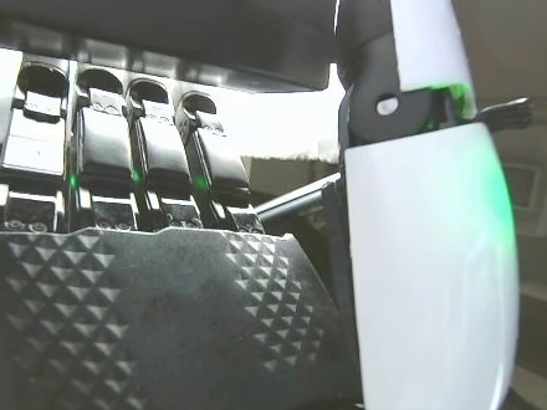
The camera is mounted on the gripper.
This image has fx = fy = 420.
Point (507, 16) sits 191.4 cm from the camera.
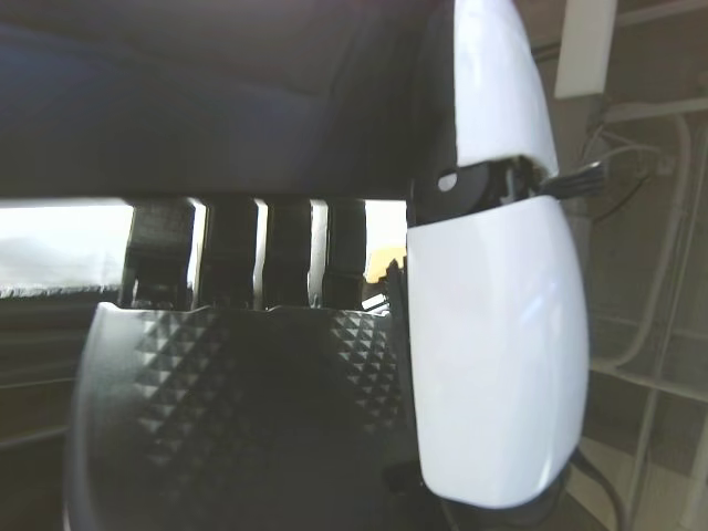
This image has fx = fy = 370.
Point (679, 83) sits 152.8 cm from the camera.
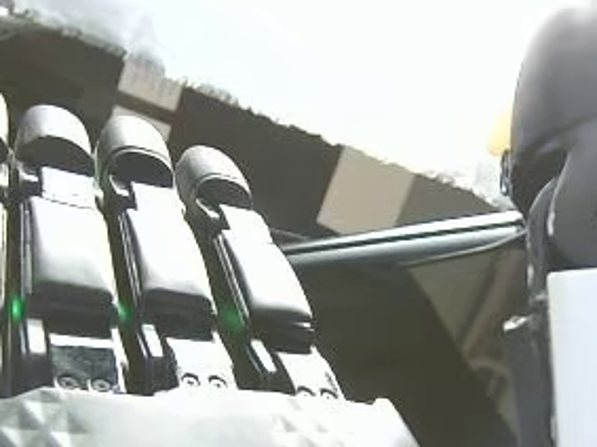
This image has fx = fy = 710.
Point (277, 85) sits 56.0 cm from the camera.
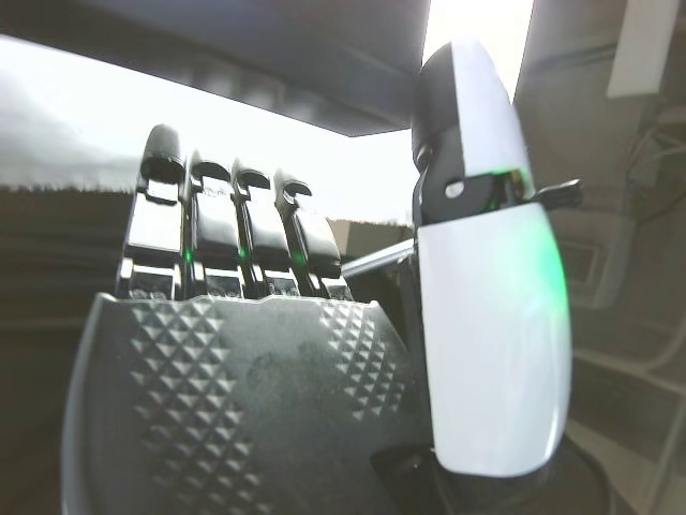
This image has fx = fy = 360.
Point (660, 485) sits 191.2 cm from the camera.
